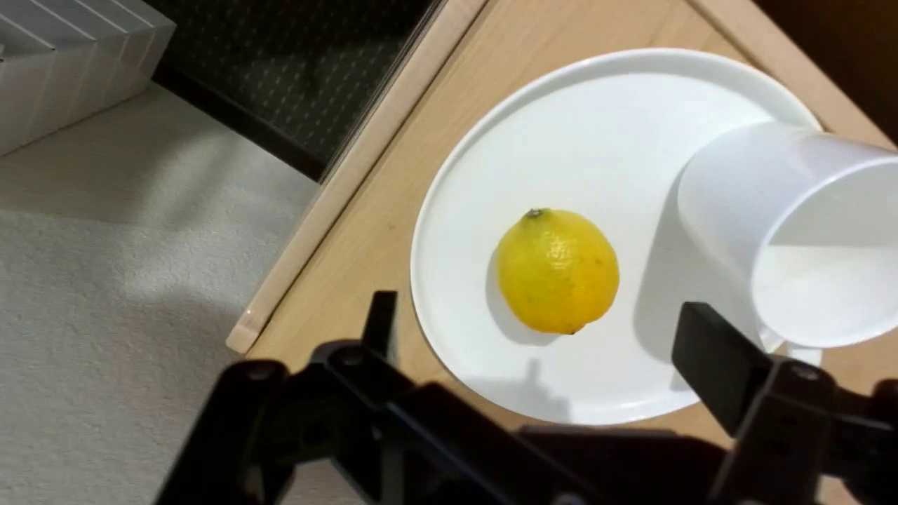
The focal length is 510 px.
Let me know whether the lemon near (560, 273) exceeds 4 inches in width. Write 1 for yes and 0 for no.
0
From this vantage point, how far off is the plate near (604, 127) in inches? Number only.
11.6
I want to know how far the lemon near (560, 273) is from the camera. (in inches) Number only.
10.6
